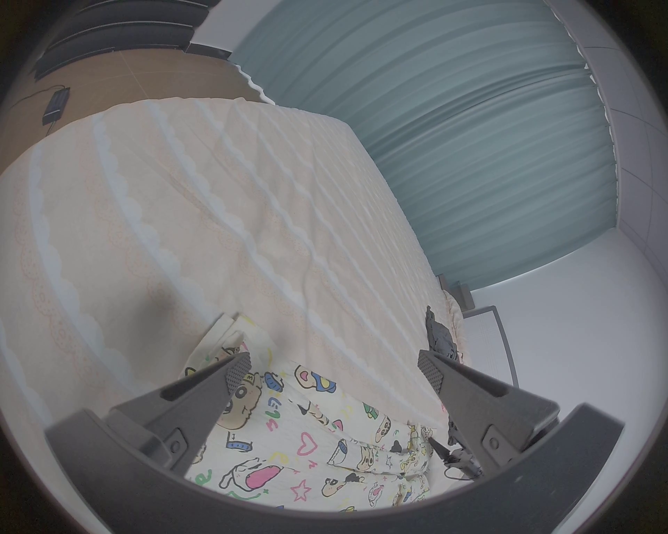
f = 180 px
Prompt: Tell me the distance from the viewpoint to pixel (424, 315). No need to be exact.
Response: 0.66 m.

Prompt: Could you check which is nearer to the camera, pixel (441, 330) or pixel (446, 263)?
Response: Pixel (441, 330).

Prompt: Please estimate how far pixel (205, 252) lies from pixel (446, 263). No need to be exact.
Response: 1.97 m.

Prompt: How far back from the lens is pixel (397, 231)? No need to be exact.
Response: 0.76 m.

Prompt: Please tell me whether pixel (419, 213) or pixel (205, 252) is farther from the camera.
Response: Pixel (419, 213).

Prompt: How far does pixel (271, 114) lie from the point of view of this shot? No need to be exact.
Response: 0.30 m.

